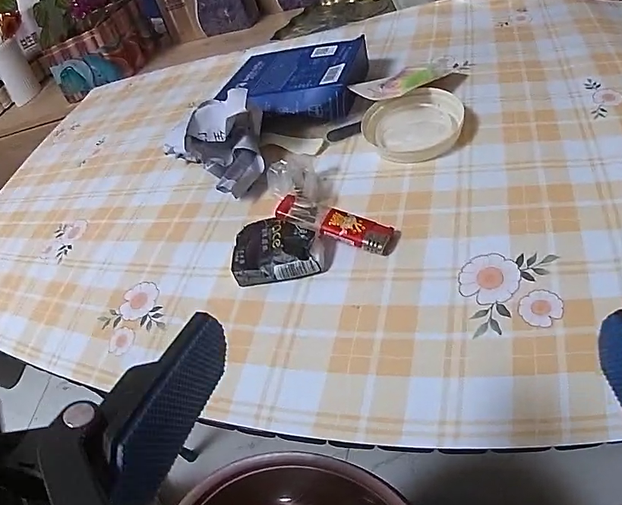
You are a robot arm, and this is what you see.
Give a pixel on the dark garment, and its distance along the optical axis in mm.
No dark garment in view, so I can't say.

What's the z-distance of the blue box from the camera, in mm? No need to be exact.
456 millimeters, roughly.

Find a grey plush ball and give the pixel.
I don't see any grey plush ball in this image.

Can the camera see the black packet right now?
Yes

Find a checked tablecloth. Give the pixel, then the depth in mm.
566,195, 293 millimeters

